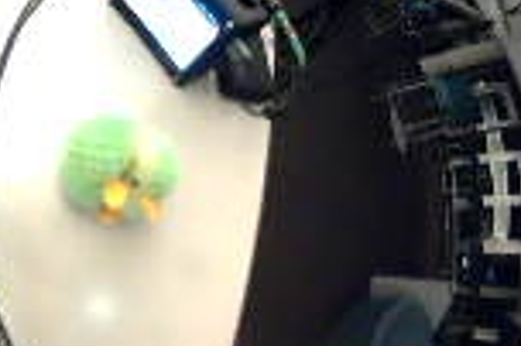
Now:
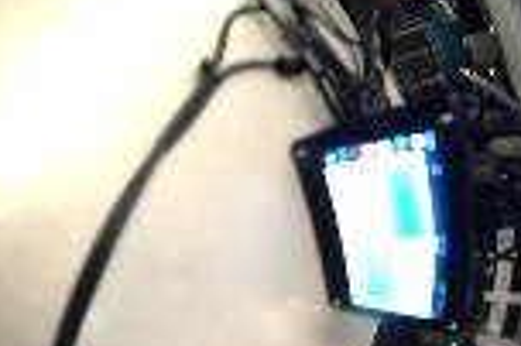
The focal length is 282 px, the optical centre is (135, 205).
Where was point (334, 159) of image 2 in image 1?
out of view
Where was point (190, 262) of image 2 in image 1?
[37, 54]
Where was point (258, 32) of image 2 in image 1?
out of view
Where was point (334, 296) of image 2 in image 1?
[171, 72]
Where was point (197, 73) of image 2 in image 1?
out of view
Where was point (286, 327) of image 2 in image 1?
[123, 87]
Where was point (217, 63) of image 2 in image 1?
out of view
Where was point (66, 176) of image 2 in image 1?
out of view
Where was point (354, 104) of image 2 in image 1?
out of view
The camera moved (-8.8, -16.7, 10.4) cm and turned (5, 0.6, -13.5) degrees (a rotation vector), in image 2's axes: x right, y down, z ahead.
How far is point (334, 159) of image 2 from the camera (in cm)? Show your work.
In image 1: out of view, so can't triangulate
Depth ~ 14.0 cm
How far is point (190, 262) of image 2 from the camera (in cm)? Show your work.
In image 1: (37, 54)
Lens distortion: too large to triangulate
Depth ~ 13.5 cm
